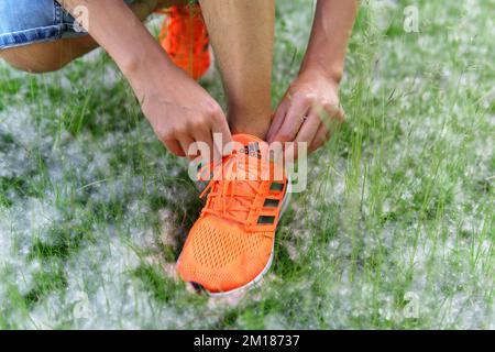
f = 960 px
How far away does the orange running shoe at (235,222) sit from the point where this was shot? Answer: 113.3 cm
Width of the orange running shoe at (235,222) please. Answer: 9.0 cm
